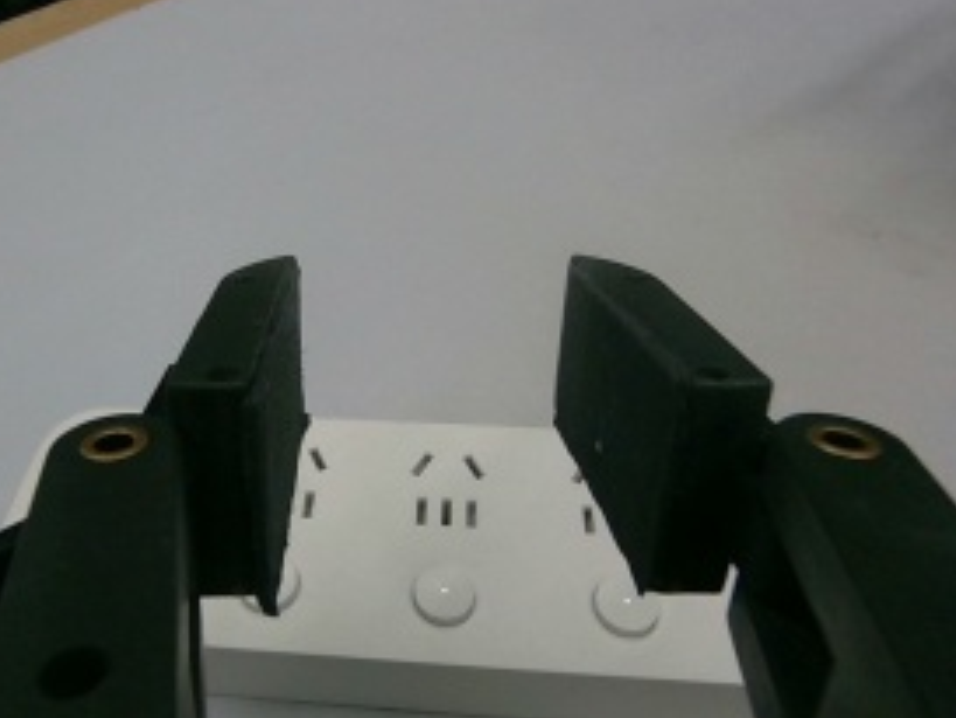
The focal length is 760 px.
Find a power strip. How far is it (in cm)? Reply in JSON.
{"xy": [463, 607], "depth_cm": 17.8}
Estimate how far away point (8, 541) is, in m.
0.08
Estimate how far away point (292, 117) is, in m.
0.39
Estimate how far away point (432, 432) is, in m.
0.21
